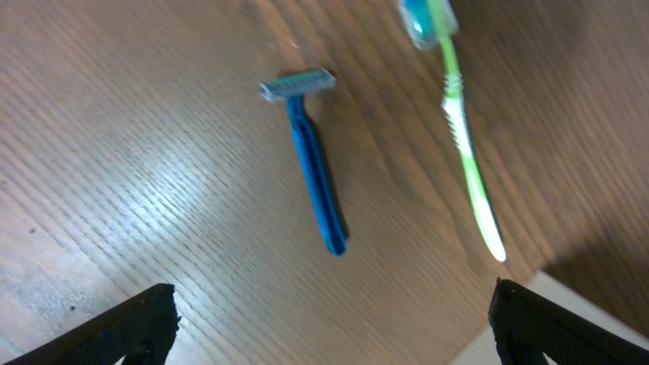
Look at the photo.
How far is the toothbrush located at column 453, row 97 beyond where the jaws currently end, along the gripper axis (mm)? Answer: The forward offset of the toothbrush located at column 453, row 97 from the gripper's fingertips along the approach axis is 134 mm.
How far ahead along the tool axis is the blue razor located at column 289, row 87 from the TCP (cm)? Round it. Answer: Moving straight along its axis, the tool tip reaches the level of the blue razor located at column 289, row 87 after 11 cm.
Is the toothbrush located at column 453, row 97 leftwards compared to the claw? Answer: No
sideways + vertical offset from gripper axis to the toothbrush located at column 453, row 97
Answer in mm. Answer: The in-plane displacement from the gripper axis to the toothbrush located at column 453, row 97 amounts to 78 mm right and 30 mm up.
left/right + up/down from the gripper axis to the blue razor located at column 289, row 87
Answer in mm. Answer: To center the blue razor located at column 289, row 87 on the tool axis, the gripper moves 20 mm left and 40 mm up.
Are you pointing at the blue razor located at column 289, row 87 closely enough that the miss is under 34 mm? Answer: No
